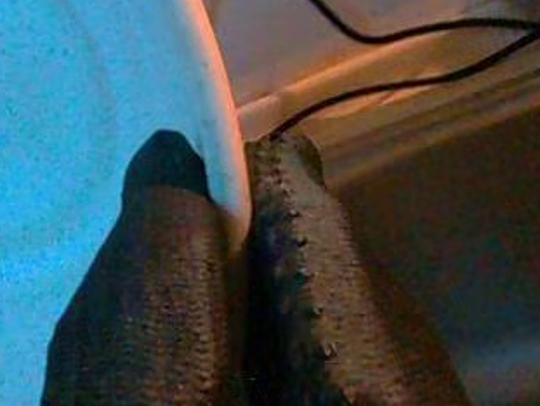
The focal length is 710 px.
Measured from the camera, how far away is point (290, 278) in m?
0.068

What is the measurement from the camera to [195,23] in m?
0.066

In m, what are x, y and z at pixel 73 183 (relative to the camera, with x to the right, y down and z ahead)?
(-0.040, -0.004, 0.136)

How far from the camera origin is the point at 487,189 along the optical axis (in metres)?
0.439

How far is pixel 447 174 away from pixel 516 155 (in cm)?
4.0

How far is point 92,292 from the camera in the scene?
0.066 m

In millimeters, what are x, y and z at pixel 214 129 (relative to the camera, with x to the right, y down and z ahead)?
(-6, -8, 71)

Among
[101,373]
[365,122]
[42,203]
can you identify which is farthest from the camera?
[365,122]

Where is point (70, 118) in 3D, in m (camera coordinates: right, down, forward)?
(-0.039, -0.016, 0.130)

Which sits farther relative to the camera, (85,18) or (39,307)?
(39,307)

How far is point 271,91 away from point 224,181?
47.7 centimetres

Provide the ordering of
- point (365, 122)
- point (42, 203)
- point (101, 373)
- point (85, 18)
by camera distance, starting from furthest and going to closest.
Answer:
point (365, 122) → point (42, 203) → point (85, 18) → point (101, 373)

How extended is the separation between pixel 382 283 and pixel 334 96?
18.21 inches

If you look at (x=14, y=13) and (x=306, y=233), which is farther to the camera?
(x=14, y=13)

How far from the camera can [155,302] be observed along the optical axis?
6.2cm

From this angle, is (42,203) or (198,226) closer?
(198,226)

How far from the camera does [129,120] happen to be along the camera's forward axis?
0.119 metres

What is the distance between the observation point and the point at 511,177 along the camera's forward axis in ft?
1.423

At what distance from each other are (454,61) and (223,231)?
449mm

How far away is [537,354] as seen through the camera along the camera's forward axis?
18.06 inches

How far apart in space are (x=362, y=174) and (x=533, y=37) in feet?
0.486

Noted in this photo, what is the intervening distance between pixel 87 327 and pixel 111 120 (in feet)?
0.217

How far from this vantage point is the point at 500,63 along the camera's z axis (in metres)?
0.477
